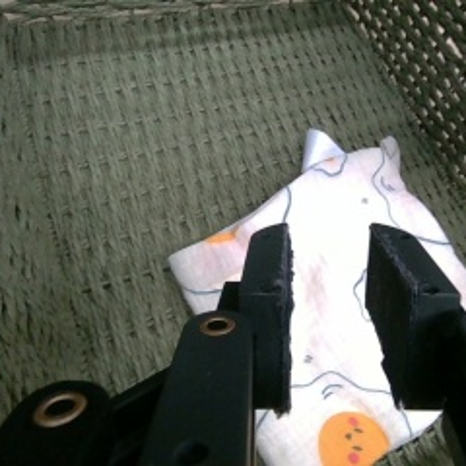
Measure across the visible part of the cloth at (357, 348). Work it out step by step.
True size: about 14.0 cm
Edges: (270, 200), (410, 437)
Size in pixels = sqrt((410 - 270)^2 + (437 - 200)^2) = 275 px
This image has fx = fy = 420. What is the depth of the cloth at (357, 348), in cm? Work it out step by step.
Distance = focal length * true size / size in pixels = 420 * 14.0 / 275 = 21.4 cm
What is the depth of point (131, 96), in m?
0.27
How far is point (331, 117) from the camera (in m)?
0.30
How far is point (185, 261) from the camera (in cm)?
22.0
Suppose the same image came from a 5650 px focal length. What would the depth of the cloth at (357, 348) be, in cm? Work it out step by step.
Distance = focal length * true size / size in pixels = 5650 * 14.0 / 275 = 287.6 cm
